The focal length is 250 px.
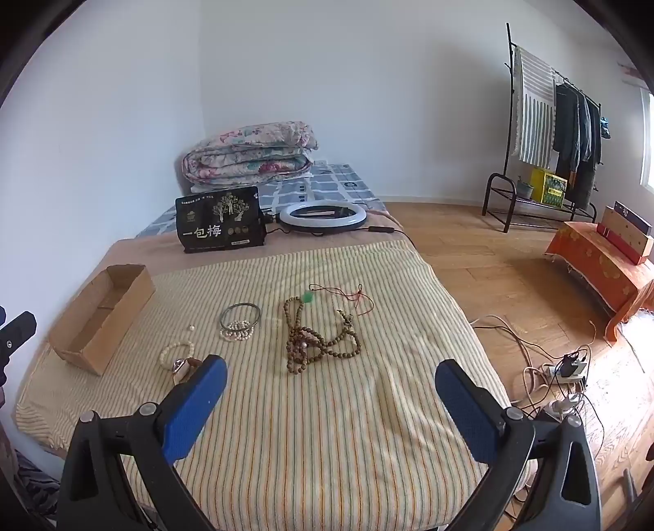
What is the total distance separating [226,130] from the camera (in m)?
1.431

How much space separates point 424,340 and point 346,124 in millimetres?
1664

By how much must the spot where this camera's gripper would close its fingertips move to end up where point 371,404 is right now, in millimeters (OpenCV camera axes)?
(51, 109, 150)

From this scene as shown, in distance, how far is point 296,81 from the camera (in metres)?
1.281

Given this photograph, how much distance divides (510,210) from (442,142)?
0.733 meters

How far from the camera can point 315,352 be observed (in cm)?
34.9

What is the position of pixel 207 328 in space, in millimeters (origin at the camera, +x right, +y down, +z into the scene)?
(-202, 75, 384)

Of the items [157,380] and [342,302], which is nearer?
[157,380]

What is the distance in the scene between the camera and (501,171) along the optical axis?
5.565 feet

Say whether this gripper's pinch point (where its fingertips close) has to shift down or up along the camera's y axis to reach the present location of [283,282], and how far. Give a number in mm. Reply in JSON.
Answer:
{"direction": "up", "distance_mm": 40}

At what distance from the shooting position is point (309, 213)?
0.789 metres

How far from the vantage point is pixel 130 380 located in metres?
0.285

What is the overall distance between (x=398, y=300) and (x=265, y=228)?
0.409m

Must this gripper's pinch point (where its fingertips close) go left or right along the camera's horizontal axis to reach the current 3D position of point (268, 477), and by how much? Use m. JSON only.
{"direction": "left", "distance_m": 0.064}

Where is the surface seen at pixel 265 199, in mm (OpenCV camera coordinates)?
(-266, -361, 1005)

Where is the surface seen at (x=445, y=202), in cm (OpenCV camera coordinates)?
(99.9, -69.5, 190.5)

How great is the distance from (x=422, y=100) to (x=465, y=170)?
69.3cm

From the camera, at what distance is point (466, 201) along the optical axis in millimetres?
1894

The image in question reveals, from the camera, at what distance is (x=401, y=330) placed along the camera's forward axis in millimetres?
377

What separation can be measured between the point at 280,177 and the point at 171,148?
66.0cm

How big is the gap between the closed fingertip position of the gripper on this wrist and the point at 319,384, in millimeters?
198

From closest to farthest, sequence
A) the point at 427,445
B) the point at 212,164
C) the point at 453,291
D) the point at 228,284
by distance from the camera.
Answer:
the point at 427,445 → the point at 228,284 → the point at 453,291 → the point at 212,164

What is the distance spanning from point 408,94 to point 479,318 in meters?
1.585

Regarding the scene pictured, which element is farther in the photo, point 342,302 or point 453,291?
point 453,291

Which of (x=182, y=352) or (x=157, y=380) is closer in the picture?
(x=157, y=380)

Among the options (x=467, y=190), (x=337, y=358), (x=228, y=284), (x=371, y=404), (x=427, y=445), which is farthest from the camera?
(x=467, y=190)

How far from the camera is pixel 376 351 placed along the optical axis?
13.52 inches
